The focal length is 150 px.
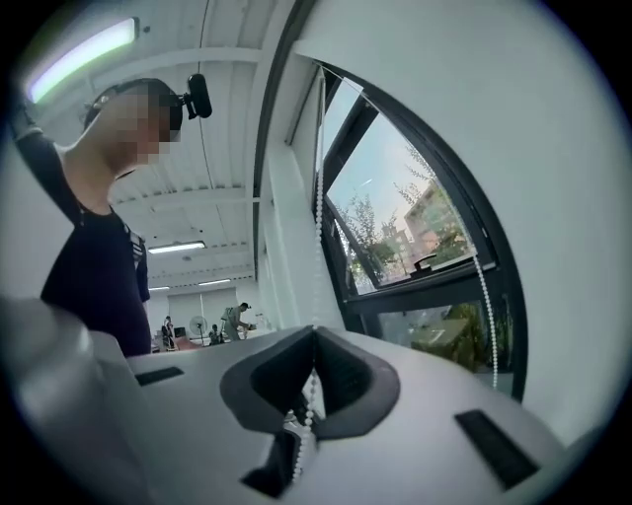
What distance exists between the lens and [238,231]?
298.1 cm

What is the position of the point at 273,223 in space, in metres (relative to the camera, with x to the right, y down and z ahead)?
(-0.587, -0.403, 1.893)

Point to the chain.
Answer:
[490,314]

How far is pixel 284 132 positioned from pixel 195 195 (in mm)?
1563

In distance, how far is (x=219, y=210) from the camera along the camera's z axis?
2211 millimetres

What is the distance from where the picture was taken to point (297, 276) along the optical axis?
785mm

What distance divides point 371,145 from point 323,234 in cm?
57.5

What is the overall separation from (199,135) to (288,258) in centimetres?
166.9

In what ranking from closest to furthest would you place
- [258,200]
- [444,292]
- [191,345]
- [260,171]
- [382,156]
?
[444,292]
[382,156]
[260,171]
[258,200]
[191,345]

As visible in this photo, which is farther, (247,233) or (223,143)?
(247,233)

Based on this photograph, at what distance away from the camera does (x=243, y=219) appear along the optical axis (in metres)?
2.653

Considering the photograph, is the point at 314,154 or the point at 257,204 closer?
the point at 314,154

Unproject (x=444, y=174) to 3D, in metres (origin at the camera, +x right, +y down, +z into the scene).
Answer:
(0.341, -0.215, 0.299)

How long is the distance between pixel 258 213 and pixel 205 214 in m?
0.933

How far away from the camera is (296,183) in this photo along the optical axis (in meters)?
1.042

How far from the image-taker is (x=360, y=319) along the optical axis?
833mm

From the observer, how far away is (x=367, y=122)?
0.547 metres

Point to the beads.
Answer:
(309, 412)

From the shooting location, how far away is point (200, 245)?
94.66 inches
